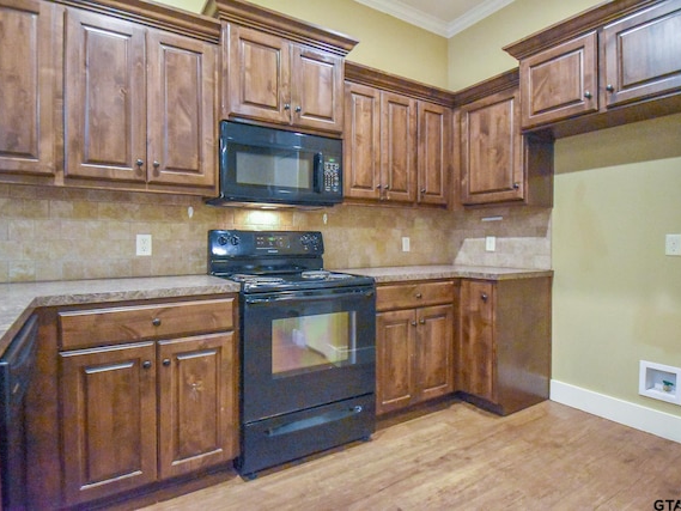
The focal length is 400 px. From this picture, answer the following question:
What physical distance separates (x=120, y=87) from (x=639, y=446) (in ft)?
10.8

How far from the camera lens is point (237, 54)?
7.04 feet

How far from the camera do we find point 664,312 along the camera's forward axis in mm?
2379

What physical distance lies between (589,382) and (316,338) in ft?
6.32

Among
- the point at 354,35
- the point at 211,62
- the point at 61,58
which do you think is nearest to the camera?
the point at 61,58

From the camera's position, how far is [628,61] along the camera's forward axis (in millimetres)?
2139

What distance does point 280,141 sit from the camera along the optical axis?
229cm

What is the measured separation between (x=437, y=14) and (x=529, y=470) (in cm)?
342

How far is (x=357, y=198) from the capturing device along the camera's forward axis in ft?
8.96

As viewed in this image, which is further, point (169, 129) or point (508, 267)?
point (508, 267)

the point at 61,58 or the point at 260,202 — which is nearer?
the point at 61,58

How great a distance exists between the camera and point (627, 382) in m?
2.55

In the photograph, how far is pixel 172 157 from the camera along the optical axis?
6.73 feet

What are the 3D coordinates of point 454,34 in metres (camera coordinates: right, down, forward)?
(1.01, -1.96, 3.62)

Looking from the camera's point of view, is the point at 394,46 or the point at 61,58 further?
the point at 394,46

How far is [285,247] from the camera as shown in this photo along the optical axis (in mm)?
2626

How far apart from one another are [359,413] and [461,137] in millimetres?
2173

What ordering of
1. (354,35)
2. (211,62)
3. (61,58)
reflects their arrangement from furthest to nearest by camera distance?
(354,35), (211,62), (61,58)

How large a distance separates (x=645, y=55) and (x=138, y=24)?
253 centimetres

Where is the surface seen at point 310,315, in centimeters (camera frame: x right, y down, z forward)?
(-16, 31, 211)

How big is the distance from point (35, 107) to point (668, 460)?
350 centimetres

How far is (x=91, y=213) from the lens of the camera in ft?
6.96

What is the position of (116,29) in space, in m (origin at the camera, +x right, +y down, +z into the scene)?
(-1.07, -1.08, 1.90)
